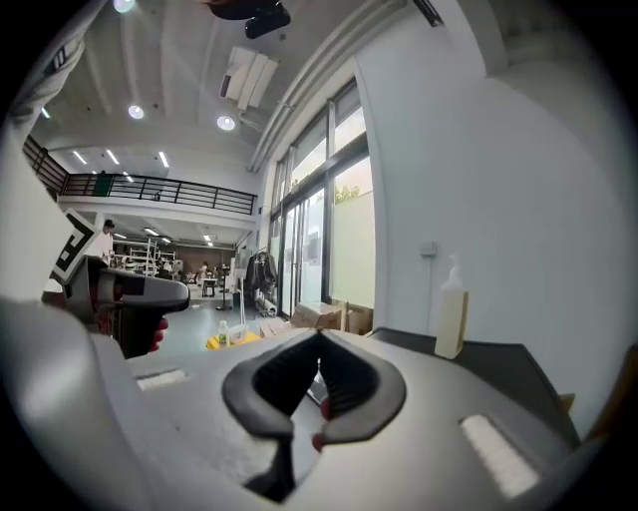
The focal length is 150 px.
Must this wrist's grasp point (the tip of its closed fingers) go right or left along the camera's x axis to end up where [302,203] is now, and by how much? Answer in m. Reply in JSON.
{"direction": "left", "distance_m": 0.325}

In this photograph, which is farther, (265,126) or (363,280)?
(265,126)

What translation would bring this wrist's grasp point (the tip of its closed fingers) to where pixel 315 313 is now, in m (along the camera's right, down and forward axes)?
(-0.036, 0.515, 1.278)

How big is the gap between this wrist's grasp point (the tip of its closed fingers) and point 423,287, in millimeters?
925

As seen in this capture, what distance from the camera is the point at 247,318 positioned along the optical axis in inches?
113.56

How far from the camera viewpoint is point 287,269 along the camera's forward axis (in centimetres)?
307.6

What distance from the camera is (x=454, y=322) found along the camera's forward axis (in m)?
0.311

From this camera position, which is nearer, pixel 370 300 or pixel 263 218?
pixel 370 300

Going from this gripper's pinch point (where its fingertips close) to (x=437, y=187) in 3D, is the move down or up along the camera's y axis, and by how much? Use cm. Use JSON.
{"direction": "up", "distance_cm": 45.8}

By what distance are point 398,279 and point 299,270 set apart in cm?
190.7

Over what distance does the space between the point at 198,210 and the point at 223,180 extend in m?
1.441

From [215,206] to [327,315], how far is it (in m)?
5.164

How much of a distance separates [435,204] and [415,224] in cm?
17.2

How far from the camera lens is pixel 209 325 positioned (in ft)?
7.484

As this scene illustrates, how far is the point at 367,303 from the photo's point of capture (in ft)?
4.876

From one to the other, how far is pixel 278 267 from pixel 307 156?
260.8cm

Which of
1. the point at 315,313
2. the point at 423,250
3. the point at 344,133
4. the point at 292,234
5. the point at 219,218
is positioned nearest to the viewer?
the point at 423,250

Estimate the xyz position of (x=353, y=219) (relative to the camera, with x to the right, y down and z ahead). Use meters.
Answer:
(0.394, -0.419, 1.731)

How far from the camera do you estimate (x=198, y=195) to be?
397.4 centimetres

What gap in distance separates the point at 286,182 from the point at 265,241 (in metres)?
1.715

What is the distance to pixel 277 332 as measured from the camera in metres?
1.318

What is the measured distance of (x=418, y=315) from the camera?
0.779 metres

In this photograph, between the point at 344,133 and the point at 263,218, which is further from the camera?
the point at 263,218

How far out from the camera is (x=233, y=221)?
15.018ft

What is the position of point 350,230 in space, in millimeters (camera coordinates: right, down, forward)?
(361, -291, 1757)

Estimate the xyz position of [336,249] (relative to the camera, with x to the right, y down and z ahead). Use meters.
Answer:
(0.213, -0.071, 1.941)

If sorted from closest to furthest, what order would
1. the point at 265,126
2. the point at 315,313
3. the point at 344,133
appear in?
the point at 315,313 < the point at 344,133 < the point at 265,126
